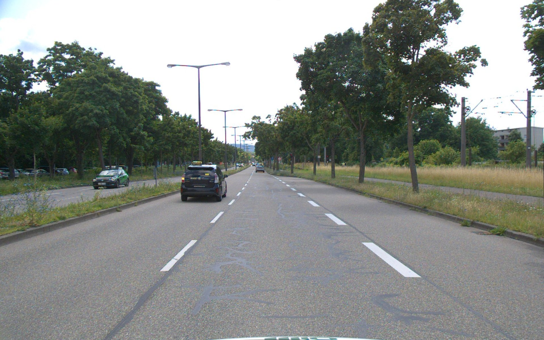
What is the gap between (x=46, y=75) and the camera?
157 feet

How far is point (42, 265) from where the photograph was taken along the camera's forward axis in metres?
7.05

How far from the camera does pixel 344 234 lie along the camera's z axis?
10791mm

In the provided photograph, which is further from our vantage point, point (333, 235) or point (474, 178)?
point (474, 178)

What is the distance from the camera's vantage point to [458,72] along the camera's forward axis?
65.3ft

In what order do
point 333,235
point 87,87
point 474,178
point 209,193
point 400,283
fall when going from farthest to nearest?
point 87,87 → point 474,178 → point 209,193 → point 333,235 → point 400,283

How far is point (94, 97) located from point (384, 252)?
41.8 meters

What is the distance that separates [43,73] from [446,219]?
4777 centimetres

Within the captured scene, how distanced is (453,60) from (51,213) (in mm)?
17939

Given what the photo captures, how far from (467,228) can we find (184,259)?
773 cm

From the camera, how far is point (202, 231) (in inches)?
426

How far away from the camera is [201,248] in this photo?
8.56 meters

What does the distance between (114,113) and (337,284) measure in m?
42.7

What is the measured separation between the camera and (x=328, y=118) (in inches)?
1882

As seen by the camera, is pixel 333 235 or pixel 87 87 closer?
pixel 333 235

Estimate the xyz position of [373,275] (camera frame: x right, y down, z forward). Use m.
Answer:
(1.41, 1.50, 6.66)

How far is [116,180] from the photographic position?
3510cm

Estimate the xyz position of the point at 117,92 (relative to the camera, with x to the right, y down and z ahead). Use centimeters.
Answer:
(-1558, -699, 4491)

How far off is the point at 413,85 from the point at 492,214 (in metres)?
8.73

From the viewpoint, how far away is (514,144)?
73267 mm

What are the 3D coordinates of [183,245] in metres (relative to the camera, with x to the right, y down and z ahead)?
(-1.78, 1.44, 8.81)

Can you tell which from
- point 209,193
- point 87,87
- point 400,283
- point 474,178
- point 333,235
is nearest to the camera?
point 400,283

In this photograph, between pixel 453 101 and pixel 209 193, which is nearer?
pixel 209 193
